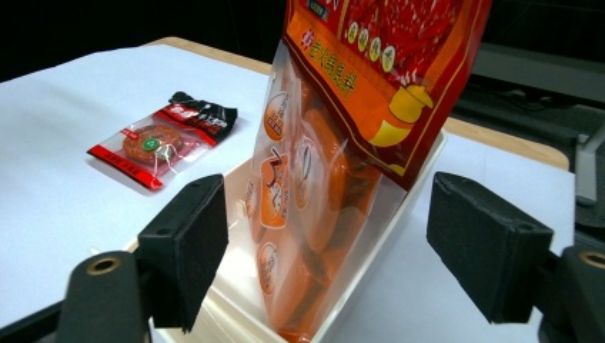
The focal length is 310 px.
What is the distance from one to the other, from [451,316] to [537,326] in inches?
2.40

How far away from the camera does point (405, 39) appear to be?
0.331 feet

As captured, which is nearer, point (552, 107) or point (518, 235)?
point (518, 235)

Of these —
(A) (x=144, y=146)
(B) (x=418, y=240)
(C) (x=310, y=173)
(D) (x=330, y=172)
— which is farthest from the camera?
(A) (x=144, y=146)

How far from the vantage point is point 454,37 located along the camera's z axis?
8.3 cm

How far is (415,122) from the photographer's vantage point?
0.308 feet

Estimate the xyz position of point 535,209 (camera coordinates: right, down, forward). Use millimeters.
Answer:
(238, 39, 313)

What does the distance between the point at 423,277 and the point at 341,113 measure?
184 millimetres

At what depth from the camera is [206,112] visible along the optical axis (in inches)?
16.41

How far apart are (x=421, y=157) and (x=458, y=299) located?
0.197m

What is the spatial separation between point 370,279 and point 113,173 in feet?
0.951

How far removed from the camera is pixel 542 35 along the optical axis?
4.974 ft

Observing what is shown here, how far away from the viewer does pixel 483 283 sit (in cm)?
7.4

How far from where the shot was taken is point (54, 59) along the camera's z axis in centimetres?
107.4

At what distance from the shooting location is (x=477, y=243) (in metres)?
0.075

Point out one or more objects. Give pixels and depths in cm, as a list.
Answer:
- bag [336,143]: 13.5 cm
- bin [236,177]: 27.0 cm

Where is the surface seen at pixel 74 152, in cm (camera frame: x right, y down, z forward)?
(-27.1, -2.3, 36.7)

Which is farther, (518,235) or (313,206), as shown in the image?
(313,206)
